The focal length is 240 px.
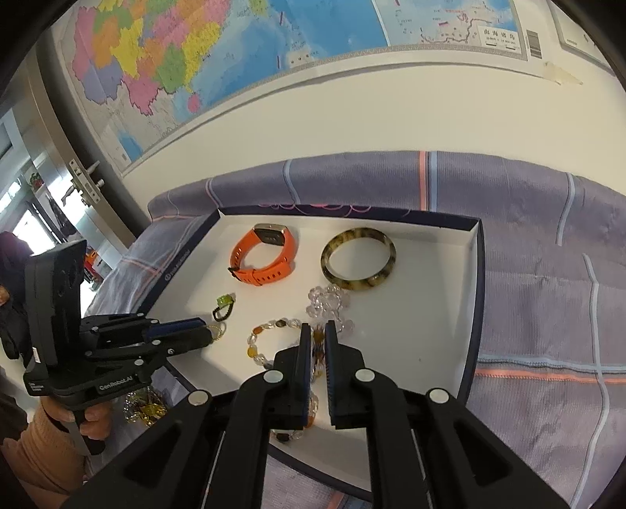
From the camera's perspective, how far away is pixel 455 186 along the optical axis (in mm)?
196

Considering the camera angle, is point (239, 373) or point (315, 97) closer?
point (239, 373)

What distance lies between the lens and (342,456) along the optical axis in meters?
0.107

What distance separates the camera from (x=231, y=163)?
335 millimetres

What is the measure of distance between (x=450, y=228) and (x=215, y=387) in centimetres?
22.1

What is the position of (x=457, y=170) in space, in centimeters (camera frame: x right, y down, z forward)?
(13.7, -9.7, 18.6)

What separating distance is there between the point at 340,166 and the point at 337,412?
0.244 metres

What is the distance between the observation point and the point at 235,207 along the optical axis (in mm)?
275

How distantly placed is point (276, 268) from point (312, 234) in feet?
0.173

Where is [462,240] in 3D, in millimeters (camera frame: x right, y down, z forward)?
(116, -24, 161)

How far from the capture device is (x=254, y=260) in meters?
0.240

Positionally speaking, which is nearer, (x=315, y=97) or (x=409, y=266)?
(x=409, y=266)

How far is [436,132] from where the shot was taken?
186 millimetres

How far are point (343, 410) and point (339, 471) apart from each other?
0.258 ft

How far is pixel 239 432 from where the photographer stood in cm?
5.1

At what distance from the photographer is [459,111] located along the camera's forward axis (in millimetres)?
157
